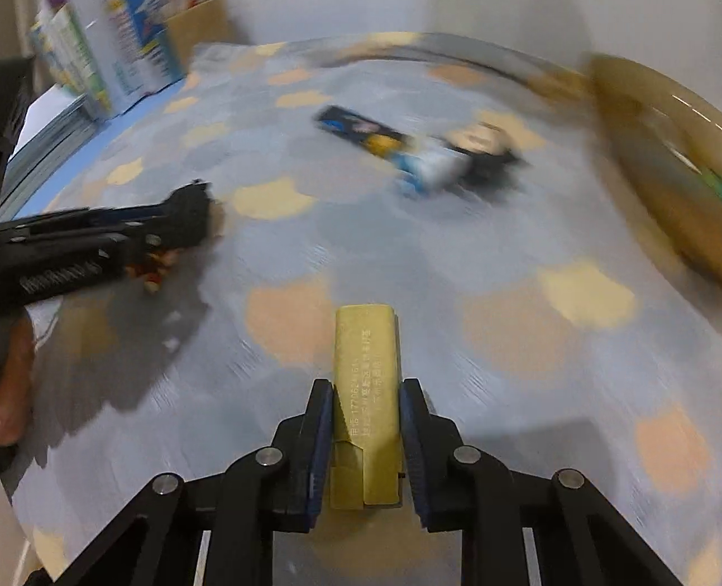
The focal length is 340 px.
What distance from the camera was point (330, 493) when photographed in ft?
0.336

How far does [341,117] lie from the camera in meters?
0.235

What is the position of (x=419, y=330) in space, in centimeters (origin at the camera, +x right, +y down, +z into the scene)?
(2.5, 1.6, 14.4)

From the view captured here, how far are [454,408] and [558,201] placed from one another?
0.145 metres

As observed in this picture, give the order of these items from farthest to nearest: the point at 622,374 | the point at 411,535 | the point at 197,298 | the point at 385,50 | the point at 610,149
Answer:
the point at 385,50 → the point at 610,149 → the point at 197,298 → the point at 622,374 → the point at 411,535

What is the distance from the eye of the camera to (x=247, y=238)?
0.608 feet

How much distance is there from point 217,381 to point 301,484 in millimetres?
83

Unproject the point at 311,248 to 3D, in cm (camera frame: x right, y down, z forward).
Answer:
(-2.5, -2.3, 17.6)

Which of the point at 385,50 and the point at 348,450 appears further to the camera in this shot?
the point at 385,50

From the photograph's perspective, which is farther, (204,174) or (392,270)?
(204,174)

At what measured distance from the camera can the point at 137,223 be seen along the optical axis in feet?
0.447

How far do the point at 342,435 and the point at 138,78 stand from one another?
577 millimetres

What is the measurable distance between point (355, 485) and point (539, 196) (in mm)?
186

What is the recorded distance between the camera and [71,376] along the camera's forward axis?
0.143 m

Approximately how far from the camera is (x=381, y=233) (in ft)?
0.584

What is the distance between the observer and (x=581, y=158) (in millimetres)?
205

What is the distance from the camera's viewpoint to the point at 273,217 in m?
0.193

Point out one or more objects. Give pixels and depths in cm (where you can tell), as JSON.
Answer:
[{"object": "bowl", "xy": [693, 169]}, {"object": "yellow box", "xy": [367, 382], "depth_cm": 12.3}]
